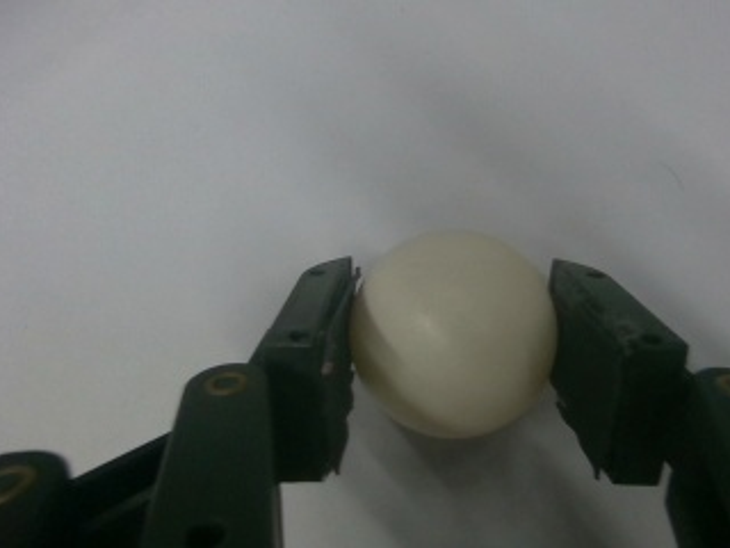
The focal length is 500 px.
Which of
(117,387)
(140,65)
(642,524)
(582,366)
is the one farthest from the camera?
(140,65)

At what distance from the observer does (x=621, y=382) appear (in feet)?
0.22

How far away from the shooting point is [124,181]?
0.14 m

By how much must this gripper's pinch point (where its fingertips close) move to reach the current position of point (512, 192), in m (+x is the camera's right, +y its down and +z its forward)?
(0.021, -0.027, 0.014)

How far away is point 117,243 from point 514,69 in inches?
4.64

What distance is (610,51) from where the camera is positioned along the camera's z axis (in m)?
0.14

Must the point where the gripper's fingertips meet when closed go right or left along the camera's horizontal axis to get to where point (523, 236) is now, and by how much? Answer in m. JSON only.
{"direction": "right", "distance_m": 0.023}

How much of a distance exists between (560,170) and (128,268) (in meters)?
0.11

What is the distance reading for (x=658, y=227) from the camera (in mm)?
118

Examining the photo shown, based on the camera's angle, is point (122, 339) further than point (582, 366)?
Yes

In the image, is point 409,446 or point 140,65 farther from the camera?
point 140,65

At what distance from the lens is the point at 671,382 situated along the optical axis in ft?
0.21

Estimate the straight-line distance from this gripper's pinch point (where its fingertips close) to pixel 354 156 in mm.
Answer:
49

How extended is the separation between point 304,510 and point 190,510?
6.7 centimetres

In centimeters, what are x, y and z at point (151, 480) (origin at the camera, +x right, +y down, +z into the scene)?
(-2.8, 2.7, 6.8)

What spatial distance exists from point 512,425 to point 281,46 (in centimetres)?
12.3

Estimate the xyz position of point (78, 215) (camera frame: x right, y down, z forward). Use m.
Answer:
(-0.077, -0.016, 0.138)

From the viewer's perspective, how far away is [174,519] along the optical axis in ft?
0.16

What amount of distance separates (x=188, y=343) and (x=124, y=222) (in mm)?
39

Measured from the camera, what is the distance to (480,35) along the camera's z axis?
0.14 metres

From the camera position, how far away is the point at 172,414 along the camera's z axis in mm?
119

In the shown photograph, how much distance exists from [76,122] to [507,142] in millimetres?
123

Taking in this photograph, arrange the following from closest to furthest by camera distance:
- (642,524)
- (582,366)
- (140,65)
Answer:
1. (582,366)
2. (642,524)
3. (140,65)

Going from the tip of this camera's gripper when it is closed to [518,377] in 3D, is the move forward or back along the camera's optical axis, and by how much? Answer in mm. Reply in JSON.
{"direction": "back", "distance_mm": 32}

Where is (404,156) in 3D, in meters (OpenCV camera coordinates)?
(0.011, -0.031, 0.133)

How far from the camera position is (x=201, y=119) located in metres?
0.14

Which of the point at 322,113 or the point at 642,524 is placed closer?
the point at 642,524
